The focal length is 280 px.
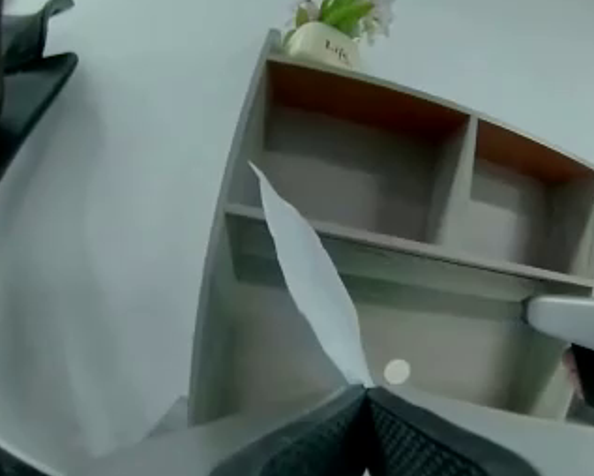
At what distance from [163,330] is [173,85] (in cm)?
45.2

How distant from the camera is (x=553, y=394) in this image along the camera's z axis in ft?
1.136

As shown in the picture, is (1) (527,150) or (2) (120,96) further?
(2) (120,96)

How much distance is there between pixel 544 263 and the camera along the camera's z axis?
1.502ft

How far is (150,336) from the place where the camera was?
0.484 metres

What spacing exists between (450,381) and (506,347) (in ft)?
0.477

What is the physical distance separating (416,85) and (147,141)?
0.525m

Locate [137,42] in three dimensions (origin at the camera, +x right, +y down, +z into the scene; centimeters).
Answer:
(-35.7, -41.2, 53.1)

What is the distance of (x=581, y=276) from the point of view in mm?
352

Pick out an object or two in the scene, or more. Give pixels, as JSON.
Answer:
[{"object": "sheet", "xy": [311, 280]}]

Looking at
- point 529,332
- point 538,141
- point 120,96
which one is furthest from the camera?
point 120,96

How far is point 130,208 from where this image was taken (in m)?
0.503

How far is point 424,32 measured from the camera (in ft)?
1.646

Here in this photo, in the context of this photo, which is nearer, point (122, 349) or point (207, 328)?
point (207, 328)

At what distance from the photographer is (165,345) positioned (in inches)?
18.97

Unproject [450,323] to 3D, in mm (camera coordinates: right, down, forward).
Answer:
(282, 161, 461)

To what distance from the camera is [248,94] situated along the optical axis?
35.9cm

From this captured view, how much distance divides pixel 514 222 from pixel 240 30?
68.6 cm
